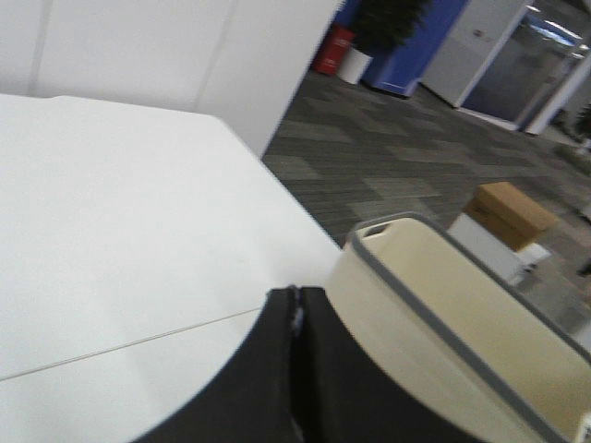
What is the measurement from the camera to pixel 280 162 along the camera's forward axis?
2.90m

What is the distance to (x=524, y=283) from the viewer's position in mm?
3173

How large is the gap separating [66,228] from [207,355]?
0.28 m

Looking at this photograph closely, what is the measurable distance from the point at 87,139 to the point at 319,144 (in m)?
2.71

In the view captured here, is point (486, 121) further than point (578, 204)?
Yes

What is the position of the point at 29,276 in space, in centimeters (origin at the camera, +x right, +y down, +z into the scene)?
(-32.6, 9.2, 56.7)

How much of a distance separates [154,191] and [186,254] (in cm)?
16.0

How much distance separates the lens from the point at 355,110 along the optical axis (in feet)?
15.44

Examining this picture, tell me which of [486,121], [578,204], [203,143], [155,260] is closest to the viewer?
[155,260]

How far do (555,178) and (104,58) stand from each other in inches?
266.39

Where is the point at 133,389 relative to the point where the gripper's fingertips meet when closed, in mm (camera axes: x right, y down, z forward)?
(-179, 178, 393)

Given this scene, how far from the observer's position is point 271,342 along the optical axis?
0.09 m

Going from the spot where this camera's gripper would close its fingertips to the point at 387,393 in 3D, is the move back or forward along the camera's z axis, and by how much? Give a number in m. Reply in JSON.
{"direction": "back", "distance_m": 0.049}

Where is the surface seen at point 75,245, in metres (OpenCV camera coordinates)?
(-0.304, 0.061, 0.640)

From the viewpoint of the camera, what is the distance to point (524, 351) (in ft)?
2.28

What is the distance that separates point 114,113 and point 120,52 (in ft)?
0.47

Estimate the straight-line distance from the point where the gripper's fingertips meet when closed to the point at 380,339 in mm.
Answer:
512

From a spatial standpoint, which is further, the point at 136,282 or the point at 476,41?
the point at 476,41

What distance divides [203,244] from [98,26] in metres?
0.52

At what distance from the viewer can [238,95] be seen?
1339 mm

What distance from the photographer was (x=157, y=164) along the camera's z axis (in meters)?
0.90

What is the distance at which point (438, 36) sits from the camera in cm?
564.8

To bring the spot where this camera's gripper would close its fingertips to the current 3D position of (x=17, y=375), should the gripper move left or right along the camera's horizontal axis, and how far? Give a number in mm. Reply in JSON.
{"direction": "left", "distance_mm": 283}

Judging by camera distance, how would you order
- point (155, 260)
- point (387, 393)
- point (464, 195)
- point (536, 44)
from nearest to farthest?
point (387, 393) → point (155, 260) → point (464, 195) → point (536, 44)

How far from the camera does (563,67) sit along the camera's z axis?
6.64 meters

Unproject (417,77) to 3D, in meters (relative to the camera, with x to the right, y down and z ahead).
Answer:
(1.634, -1.626, 6.023)

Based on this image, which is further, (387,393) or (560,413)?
(560,413)
